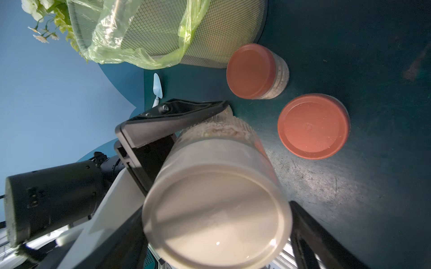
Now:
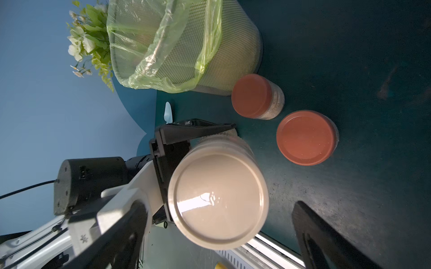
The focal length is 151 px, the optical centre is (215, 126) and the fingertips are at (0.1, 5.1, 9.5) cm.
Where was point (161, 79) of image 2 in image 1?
[135, 51]
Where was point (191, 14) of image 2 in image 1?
out of view
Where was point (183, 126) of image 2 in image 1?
[155, 119]
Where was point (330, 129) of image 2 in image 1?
[344, 120]
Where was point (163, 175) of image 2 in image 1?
[144, 183]
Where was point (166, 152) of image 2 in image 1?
[139, 158]
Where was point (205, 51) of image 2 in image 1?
[191, 11]
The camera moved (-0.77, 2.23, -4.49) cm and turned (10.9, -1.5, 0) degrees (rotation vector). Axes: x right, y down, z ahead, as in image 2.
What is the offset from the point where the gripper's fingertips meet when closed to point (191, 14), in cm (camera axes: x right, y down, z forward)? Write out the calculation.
In image 1: out of view, so can't triangulate
Depth ≈ 20.0 cm
Right of the camera ≈ -3.2 cm
Down from the camera ≈ -13.8 cm
Offset = (right, down, depth) − fingertips = (-3.2, -13.8, 20.0) − (0.1, 5.1, 9.5) = (-3.3, -18.9, 10.5) cm
If I closed now, would that point be between the fingertips? no
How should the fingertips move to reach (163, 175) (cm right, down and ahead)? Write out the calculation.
In image 1: (144, 183)
Lens distortion: small
With the camera's turn undone = (144, 183) rotated by (-10.9, 1.5, 0) degrees = (142, 218)
Parallax in y = 218 − 175 = 43 px
Pixels from centre = 218 − 126 = 92 px
Depth = (focal length × move down − pixels from centre × move ahead) / parallax = (151 × 2.23 − 92 × (-4.49)) / 43 = (336.73 − (-413.08)) / 43 = 749.81 / 43 = 17.4 cm
Right of the camera ≈ -6.1 cm
Down from the camera ≈ 5.3 cm
Offset = (right, down, depth) − fingertips = (-6.1, 5.3, 17.4) − (0.1, 5.1, 9.5) = (-6.2, 0.2, 7.9) cm
If I closed now, would that point be between the fingertips? no
